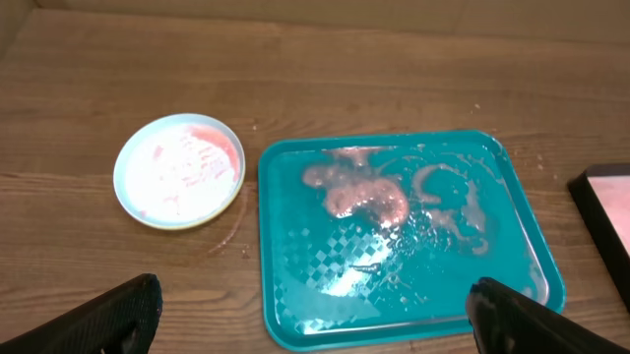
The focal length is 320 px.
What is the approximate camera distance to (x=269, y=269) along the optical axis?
427 millimetres

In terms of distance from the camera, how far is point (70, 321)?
0.06m

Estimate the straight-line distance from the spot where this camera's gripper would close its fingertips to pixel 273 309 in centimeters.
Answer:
34.4

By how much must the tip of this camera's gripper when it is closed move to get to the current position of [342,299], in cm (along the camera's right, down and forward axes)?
(3.5, 12.6, 32.5)

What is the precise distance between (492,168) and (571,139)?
0.606 feet

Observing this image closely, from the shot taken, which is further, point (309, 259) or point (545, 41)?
point (545, 41)

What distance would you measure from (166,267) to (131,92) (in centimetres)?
32.7

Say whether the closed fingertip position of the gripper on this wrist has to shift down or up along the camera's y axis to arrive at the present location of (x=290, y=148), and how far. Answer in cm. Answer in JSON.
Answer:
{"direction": "up", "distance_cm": 8.0}

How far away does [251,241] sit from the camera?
451 millimetres

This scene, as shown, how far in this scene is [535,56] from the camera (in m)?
0.67

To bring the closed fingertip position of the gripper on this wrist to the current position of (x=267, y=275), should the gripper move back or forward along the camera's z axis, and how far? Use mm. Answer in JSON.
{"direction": "forward", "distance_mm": 325}

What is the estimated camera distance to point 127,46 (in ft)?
2.00

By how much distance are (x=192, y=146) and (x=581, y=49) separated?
0.83 meters

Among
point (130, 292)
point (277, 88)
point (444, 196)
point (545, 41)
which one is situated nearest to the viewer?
point (130, 292)

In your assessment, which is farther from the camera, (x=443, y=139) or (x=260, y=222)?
(x=443, y=139)

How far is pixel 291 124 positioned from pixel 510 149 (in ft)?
1.26

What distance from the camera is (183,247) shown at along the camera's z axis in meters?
0.44

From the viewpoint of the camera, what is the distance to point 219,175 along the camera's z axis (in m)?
0.48

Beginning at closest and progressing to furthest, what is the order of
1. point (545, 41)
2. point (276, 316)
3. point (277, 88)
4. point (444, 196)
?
point (276, 316), point (444, 196), point (277, 88), point (545, 41)

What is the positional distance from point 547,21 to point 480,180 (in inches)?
16.65

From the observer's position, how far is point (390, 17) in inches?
26.01

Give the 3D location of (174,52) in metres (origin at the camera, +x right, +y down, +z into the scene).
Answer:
(-0.272, -0.241, 0.610)

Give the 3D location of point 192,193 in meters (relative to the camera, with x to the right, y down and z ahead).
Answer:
(-0.181, 0.022, 0.466)

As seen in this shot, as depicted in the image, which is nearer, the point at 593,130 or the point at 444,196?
the point at 444,196

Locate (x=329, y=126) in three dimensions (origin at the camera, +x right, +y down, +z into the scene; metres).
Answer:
(0.022, -0.089, 0.553)

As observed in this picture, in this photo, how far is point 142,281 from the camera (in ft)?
0.28

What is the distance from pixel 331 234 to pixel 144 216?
26.1cm
